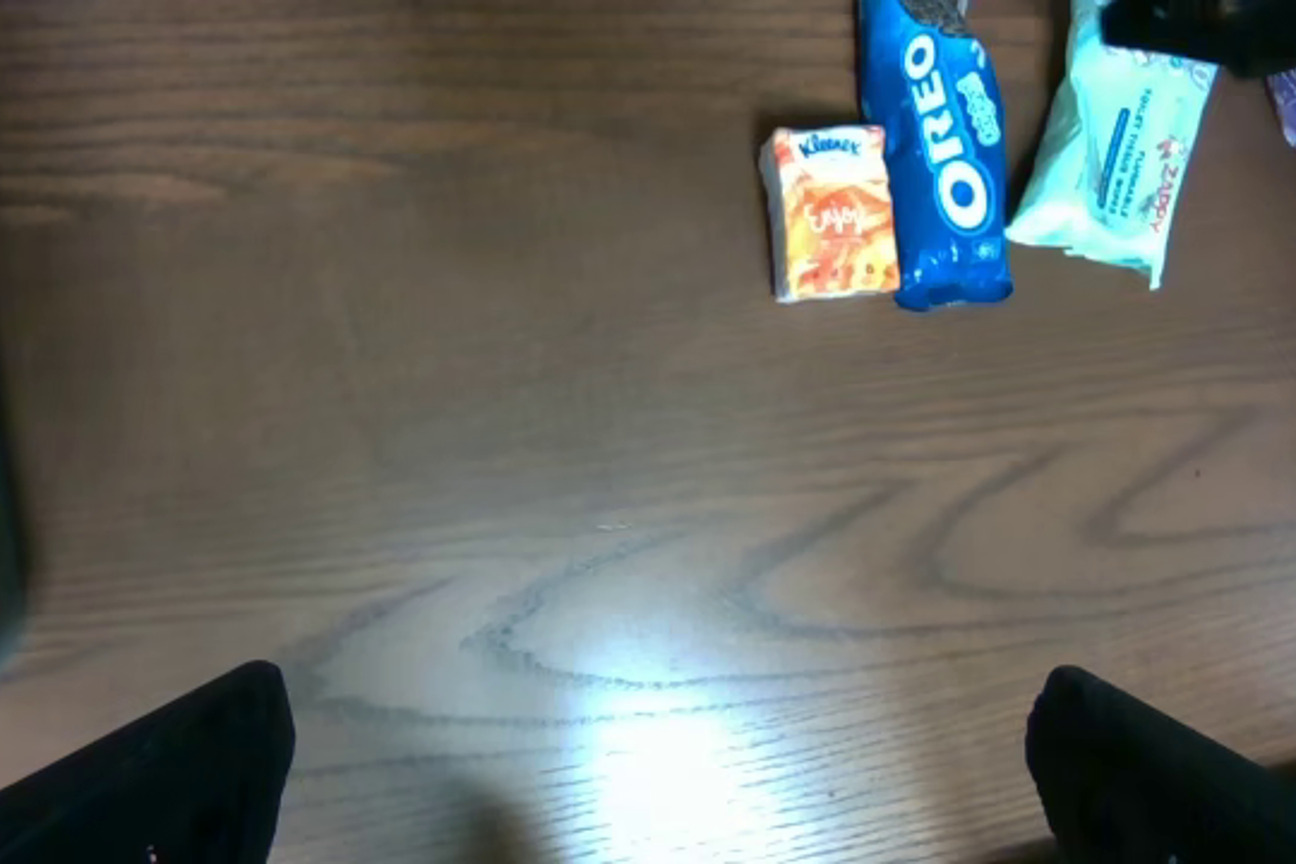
Teleop here, how wide is the orange packet at x=824, y=166 so I can set the jaws?
55 mm
What's the 3D distance the orange packet at x=824, y=166 to the blue packet at x=930, y=80?
59 mm
What's the depth of the orange packet at x=824, y=166 in this frame?
339 mm
